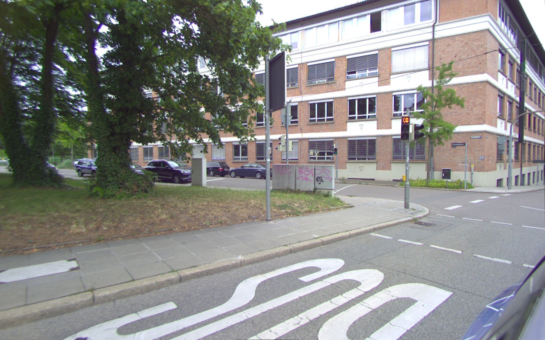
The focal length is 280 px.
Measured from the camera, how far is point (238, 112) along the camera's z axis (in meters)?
9.93

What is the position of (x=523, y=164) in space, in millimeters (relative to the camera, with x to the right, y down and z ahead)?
(27681, -215, 30594)

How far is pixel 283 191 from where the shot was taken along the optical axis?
474 inches

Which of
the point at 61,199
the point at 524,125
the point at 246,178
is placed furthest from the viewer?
the point at 524,125

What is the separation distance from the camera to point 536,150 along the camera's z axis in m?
37.6

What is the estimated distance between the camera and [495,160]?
2291cm

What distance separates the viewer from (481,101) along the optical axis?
70.2 ft

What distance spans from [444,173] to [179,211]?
2264 cm

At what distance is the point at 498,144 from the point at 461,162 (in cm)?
446

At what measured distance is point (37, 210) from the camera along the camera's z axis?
6.00 meters

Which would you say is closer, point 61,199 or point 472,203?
point 61,199

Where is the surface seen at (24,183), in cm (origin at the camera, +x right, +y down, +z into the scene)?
(-903, 60, 1041)

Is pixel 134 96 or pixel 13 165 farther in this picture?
pixel 13 165

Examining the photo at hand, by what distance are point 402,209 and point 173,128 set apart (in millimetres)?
10439

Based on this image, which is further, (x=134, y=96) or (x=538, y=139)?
(x=538, y=139)

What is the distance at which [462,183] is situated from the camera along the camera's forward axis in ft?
62.2

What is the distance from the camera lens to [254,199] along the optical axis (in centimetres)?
904

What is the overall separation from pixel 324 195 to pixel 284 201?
3090 millimetres

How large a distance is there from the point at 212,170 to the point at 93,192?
1997 cm

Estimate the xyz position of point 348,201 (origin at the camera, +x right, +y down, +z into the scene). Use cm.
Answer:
(296, 126, 1049)

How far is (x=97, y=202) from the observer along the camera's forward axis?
7.08m

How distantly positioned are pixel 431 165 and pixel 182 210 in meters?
18.8

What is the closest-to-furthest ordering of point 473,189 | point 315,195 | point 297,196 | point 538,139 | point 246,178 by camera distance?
point 297,196
point 315,195
point 473,189
point 246,178
point 538,139
